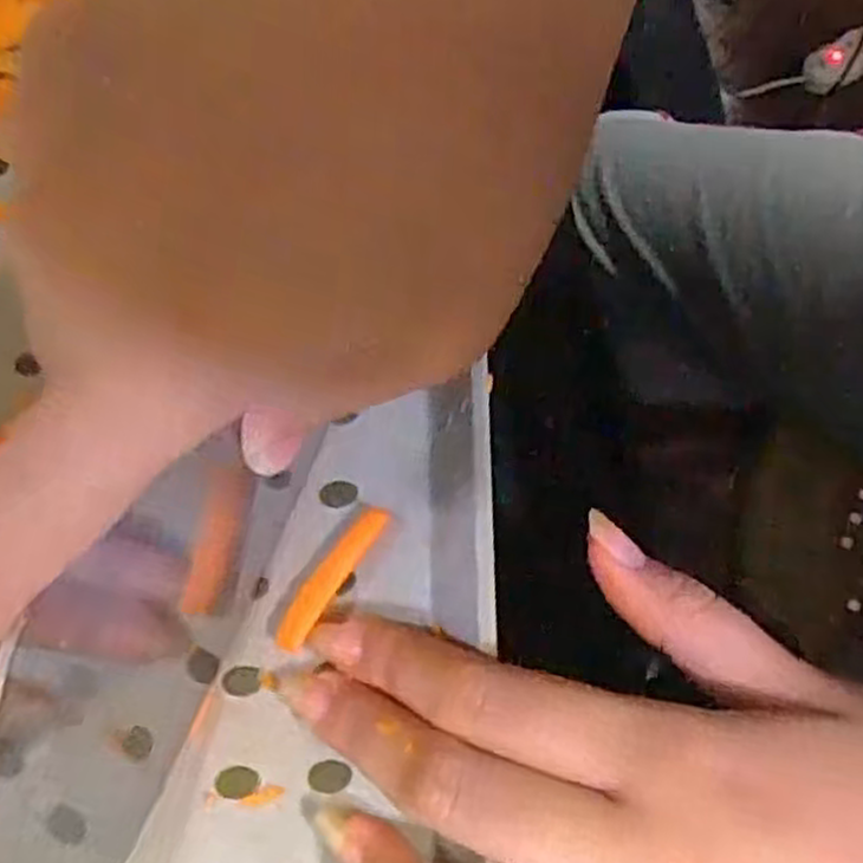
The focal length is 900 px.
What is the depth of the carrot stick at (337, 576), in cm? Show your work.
Edge pixels: (378, 507), (277, 649)
Actual size ≈ 4.1 cm
Size in the image = sqrt((378 - 277)^2 + (649 - 507)^2) = 174 px
Distance = focal length * actual size / size in the image = 900 * 4.1 / 174 = 21.2 cm
